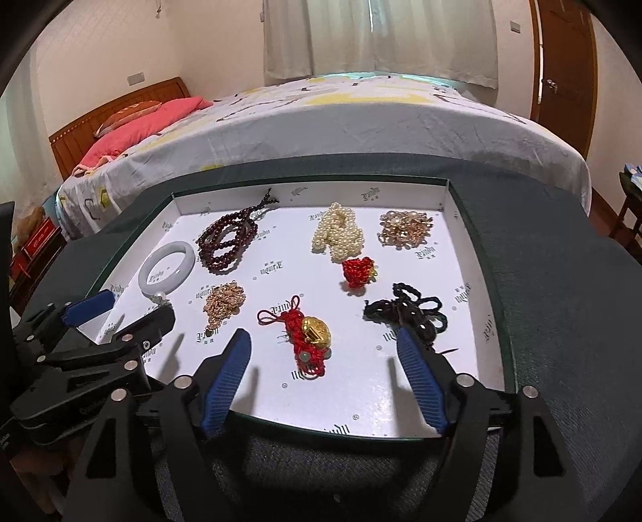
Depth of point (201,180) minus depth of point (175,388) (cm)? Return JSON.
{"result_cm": 33.7}

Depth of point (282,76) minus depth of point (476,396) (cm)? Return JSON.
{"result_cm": 128.8}

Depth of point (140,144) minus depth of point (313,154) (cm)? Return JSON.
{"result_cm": 29.3}

